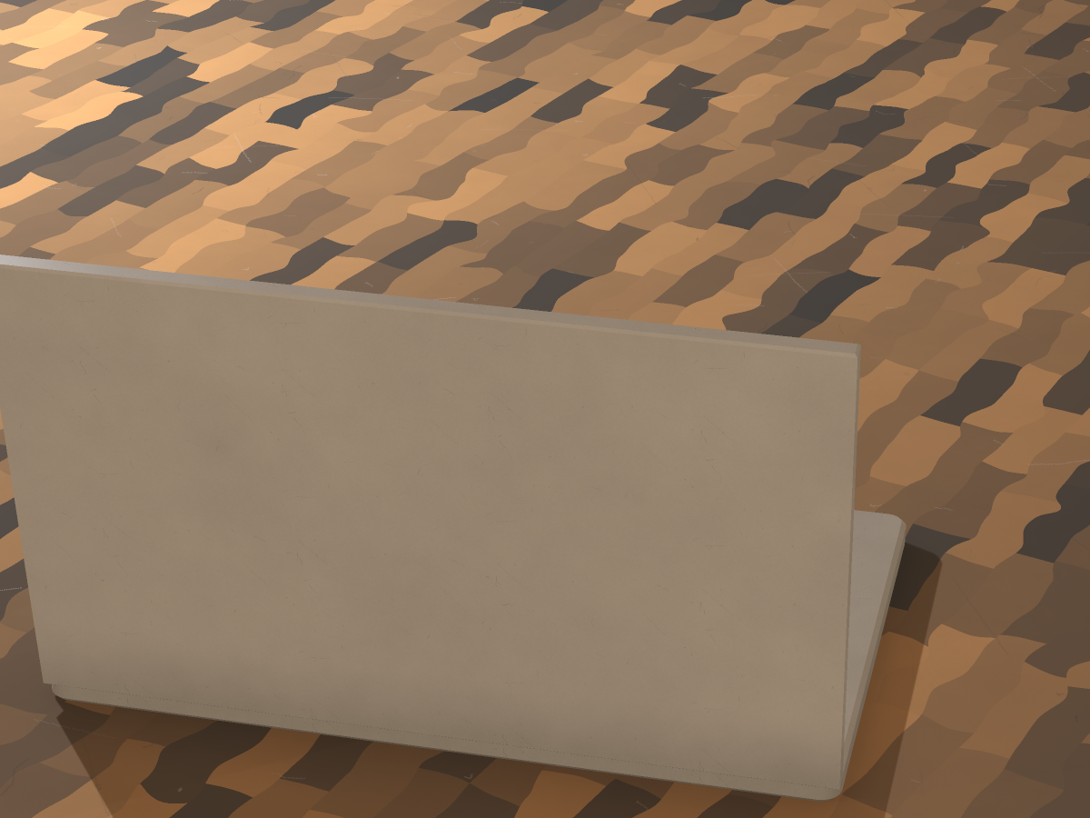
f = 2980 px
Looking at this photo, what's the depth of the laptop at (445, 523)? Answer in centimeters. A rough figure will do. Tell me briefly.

Estimated at 106 centimeters.

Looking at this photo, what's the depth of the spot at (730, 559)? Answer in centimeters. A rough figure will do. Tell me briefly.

Estimated at 104 centimeters.

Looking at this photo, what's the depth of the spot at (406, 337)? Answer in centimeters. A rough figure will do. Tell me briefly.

Estimated at 102 centimeters.

